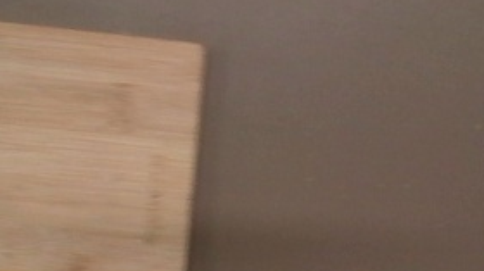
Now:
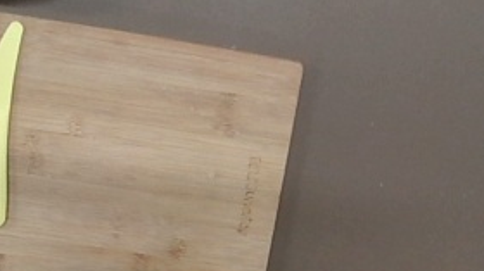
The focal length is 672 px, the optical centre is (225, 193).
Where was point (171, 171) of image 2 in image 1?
[65, 177]
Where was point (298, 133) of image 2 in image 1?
[207, 126]
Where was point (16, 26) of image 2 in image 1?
out of view
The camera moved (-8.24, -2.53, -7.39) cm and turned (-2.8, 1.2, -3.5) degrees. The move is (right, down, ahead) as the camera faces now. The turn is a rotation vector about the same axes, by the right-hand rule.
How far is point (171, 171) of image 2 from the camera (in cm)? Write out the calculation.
In image 1: (65, 177)
Lens distortion: small
With the camera's turn undone = (65, 177) rotated by (2.8, -1.2, 3.5) degrees = (52, 134)
Disparity in x = 52 - 171 = -119 px
Pixels from centre = 52 - 225 = -173 px
Depth = (focal length * move right - pixels from centre * move ahead) / disparity = (672 * (-8.24) - (-173) * (-7.39)) / (-119) = (-5537.28 - 1278.47) / (-119) = -6815.75 / (-119) = 57.3 cm
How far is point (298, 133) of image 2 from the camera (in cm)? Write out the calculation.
In image 1: (207, 126)
Lens distortion: small
With the camera's turn undone = (207, 126) rotated by (2.8, -1.2, 3.5) degrees = (198, 91)
Disparity in x = 198 - 298 = -100 px
Pixels from centre = 198 - 225 = -27 px
Depth = (focal length * move right - pixels from centre * move ahead) / disparity = (672 * (-8.24) - (-27) * (-7.39)) / (-100) = (-5537.28 - 199.53) / (-100) = -5736.81 / (-100) = 57.4 cm
